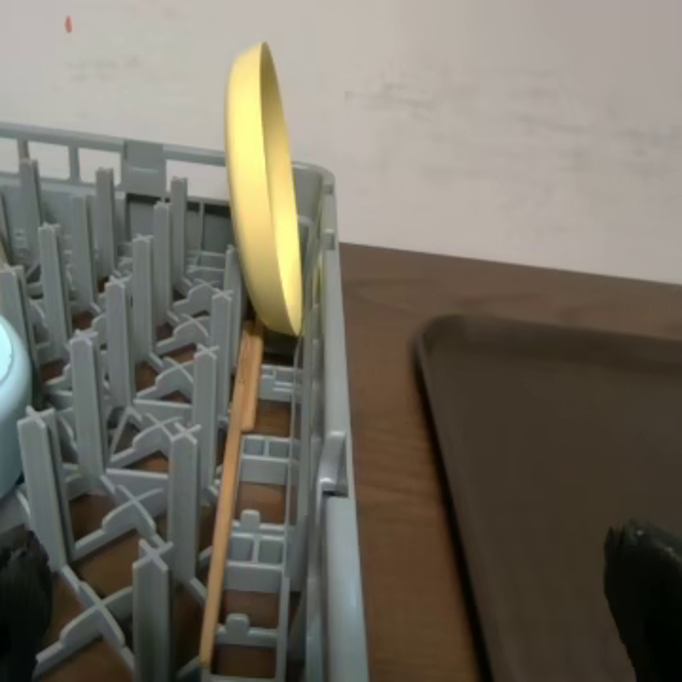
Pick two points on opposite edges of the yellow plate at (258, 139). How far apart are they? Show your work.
Physical size ≈ 15.7 cm
Opposite edges: (248, 51), (276, 330)
Apparent size = √((276 - 248)² + (330 - 51)²) = 280 px
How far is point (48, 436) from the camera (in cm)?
22.1
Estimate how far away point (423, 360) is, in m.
0.44
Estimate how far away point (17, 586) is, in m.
0.09
